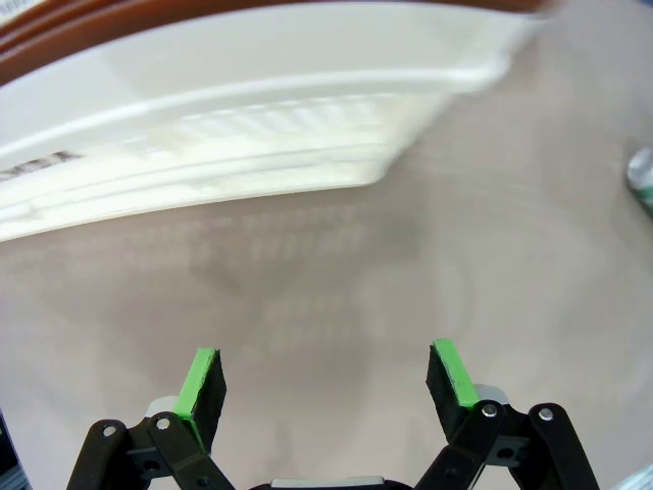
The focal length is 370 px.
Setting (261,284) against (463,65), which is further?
(261,284)

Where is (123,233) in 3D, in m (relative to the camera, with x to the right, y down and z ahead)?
(-0.149, -0.014, 0.247)

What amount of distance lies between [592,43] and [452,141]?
22.9cm

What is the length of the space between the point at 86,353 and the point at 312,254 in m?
0.197

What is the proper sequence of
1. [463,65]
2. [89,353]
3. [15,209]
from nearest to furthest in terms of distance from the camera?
[463,65]
[15,209]
[89,353]

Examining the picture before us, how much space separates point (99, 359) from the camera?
0.243 metres

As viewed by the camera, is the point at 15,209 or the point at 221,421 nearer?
the point at 15,209

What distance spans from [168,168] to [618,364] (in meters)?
0.398

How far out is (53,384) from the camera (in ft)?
0.786

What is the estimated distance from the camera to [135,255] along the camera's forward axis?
24.7 centimetres

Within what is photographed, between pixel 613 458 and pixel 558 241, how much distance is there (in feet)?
0.860

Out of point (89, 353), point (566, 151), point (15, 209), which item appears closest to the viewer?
point (15, 209)

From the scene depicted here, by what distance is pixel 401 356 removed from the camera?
0.835 ft

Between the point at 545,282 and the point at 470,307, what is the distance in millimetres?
71

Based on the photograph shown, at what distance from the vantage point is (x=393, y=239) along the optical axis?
10.05 inches

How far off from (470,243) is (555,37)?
23.4cm

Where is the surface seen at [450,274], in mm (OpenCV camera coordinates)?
(90, 16, 257)

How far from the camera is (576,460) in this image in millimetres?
65

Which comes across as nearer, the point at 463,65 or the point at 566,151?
the point at 463,65

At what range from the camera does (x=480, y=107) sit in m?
0.260

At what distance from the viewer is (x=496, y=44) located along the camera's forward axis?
0.072 m

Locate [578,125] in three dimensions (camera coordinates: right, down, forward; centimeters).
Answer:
(22.7, -11.4, 26.5)

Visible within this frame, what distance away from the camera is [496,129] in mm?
260
